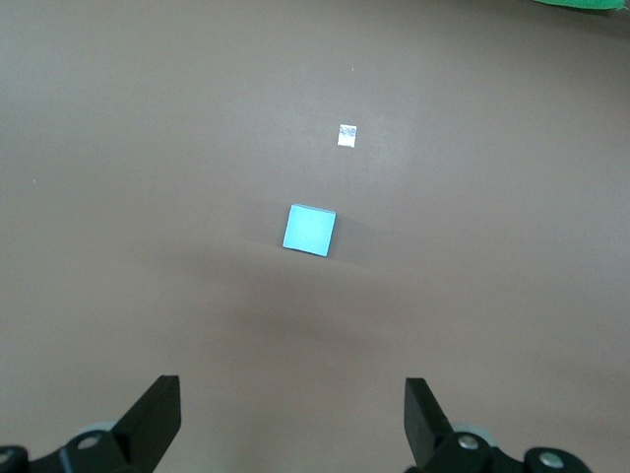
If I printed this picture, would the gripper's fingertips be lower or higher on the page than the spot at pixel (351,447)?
higher
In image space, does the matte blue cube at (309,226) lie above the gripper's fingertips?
yep
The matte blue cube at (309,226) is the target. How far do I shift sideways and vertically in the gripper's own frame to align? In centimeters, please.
0.2 centimeters left, 5.0 centimeters up
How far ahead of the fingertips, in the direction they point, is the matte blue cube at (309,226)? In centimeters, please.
approximately 36.6 centimeters
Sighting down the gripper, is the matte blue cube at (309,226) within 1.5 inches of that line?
nope
